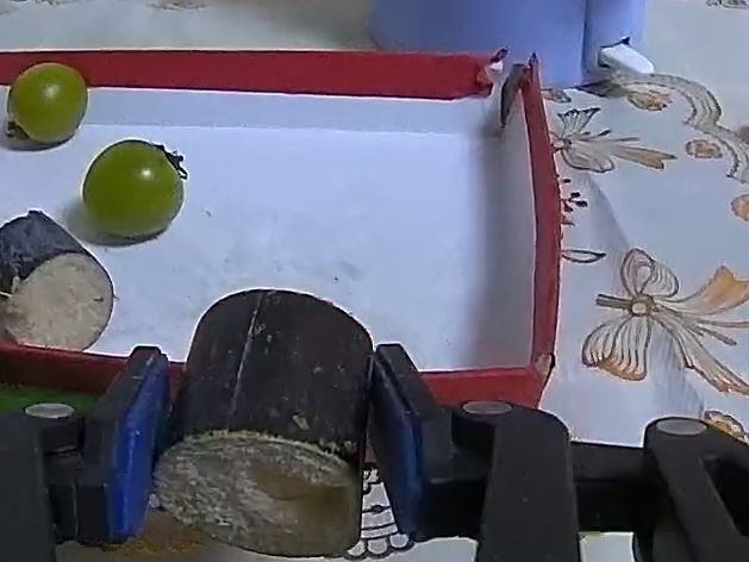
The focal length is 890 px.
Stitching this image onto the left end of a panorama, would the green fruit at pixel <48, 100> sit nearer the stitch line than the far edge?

no

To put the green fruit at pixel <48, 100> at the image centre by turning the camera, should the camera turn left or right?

left

